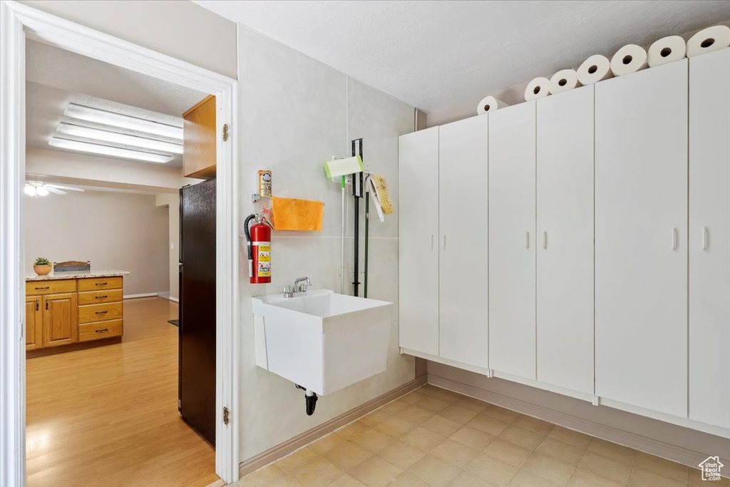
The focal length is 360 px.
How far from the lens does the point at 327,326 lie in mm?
1642

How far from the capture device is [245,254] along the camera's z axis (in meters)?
2.03

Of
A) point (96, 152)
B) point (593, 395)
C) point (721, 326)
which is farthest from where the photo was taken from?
point (96, 152)

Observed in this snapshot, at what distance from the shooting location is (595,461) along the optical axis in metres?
2.12

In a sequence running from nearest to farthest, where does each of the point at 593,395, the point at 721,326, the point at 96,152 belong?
the point at 721,326, the point at 593,395, the point at 96,152

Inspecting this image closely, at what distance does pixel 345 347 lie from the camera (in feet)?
5.70

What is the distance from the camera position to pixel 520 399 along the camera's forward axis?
2.78m

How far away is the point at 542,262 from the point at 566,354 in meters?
0.58

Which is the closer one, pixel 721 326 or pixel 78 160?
pixel 721 326

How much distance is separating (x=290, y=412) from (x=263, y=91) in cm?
198

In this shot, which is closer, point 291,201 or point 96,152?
point 291,201

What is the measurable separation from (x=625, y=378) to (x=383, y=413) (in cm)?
163

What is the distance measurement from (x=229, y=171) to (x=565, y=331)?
7.23 feet

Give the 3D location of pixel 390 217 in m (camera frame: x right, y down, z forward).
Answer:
(0.22, -0.22, 3.05)

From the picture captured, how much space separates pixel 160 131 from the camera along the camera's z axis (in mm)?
3824

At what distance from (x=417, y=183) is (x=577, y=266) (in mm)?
1325

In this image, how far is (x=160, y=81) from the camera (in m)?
2.50

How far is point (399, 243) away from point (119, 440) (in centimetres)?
245

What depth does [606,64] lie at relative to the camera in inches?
80.7

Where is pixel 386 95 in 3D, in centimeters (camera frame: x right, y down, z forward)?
(17, -123, 295)

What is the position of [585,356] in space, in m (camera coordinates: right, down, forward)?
(1.31, 0.67, 2.10)

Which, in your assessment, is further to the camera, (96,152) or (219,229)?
(96,152)

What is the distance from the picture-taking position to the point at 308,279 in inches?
91.0
